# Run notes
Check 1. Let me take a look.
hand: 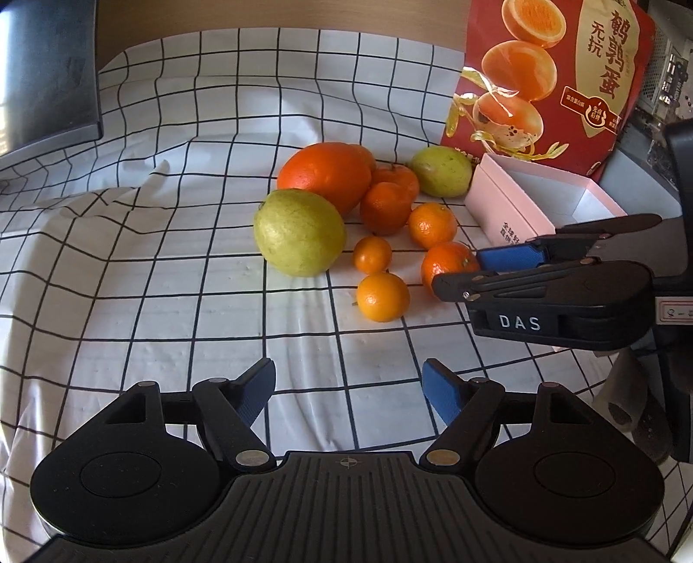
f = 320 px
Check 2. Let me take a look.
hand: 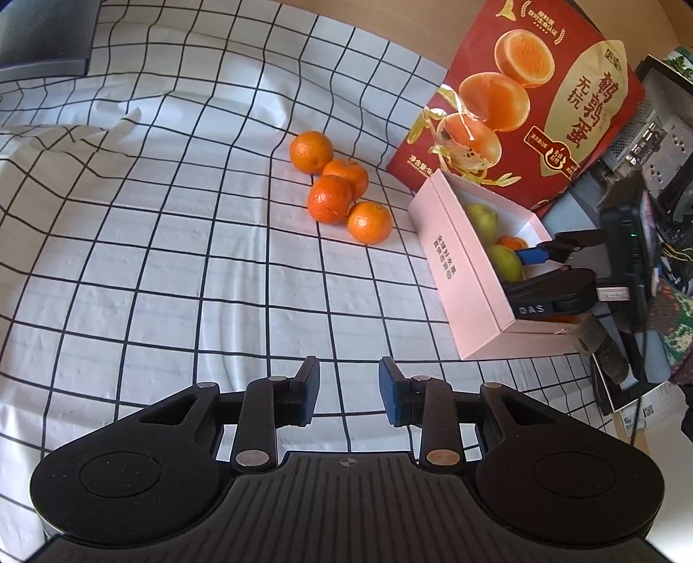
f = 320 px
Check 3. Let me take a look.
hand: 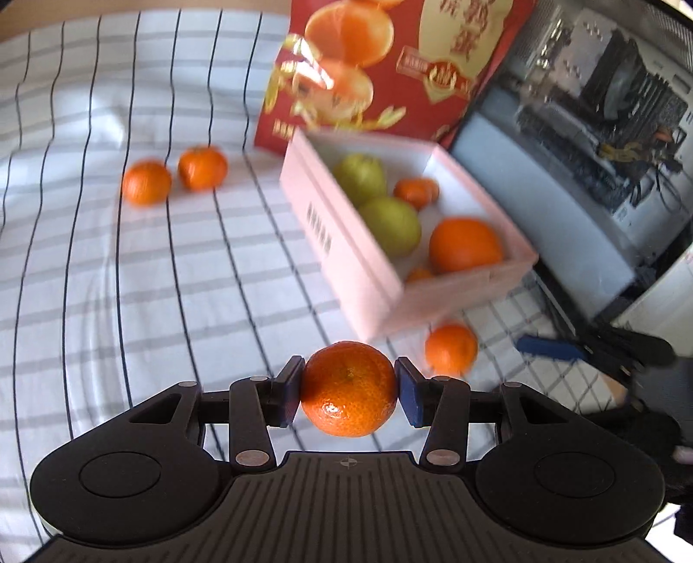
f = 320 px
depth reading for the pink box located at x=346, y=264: 24 cm.
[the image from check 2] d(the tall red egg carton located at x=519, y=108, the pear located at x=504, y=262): 19 cm.
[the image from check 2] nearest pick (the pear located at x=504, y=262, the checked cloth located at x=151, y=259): The checked cloth.
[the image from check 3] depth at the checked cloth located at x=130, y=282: 20 cm.
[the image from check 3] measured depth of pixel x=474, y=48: 27 cm.
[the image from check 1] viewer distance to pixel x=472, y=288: 16 cm.
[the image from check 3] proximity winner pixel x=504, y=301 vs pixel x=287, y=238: Pixel x=287, y=238.
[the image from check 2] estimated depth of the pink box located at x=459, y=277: 29 cm.
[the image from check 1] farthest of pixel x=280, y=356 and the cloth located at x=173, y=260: The cloth located at x=173, y=260.
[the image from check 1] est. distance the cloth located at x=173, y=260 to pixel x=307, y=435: 17 cm.
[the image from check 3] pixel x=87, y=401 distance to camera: 14 cm.
